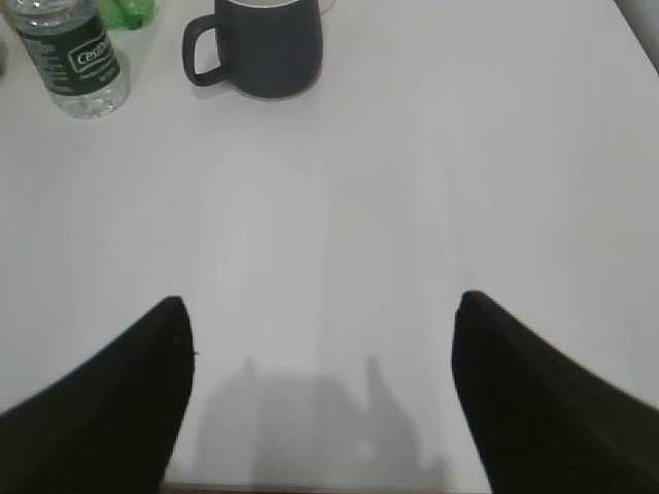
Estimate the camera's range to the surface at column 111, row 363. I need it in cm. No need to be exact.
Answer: 9 cm
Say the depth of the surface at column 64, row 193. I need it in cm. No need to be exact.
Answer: 36 cm
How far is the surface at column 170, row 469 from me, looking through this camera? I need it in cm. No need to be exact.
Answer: 26 cm
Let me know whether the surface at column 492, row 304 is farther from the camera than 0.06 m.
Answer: yes
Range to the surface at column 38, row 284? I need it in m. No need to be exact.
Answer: 0.32 m
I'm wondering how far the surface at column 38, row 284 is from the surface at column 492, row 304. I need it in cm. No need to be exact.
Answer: 31 cm
